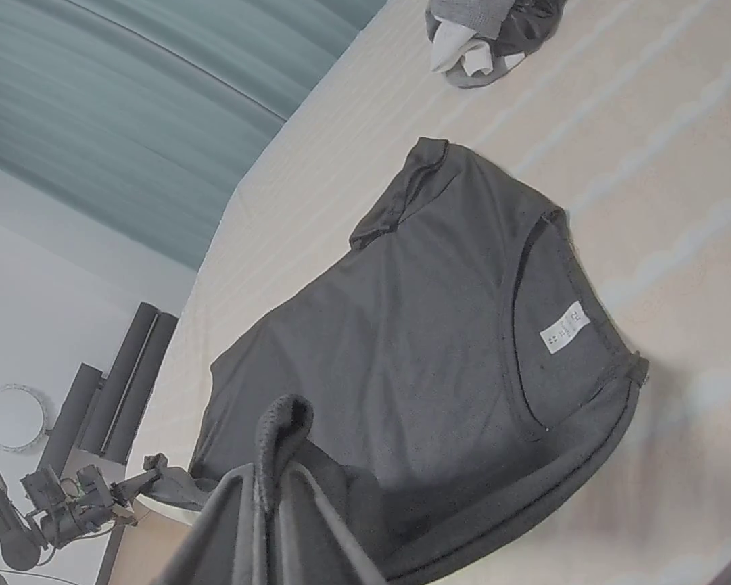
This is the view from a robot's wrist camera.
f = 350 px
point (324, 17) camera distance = 4.2 feet
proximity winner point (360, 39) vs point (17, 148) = point (360, 39)
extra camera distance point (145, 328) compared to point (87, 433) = 1.7 feet
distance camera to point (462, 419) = 0.8 feet
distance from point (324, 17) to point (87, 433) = 9.0 feet
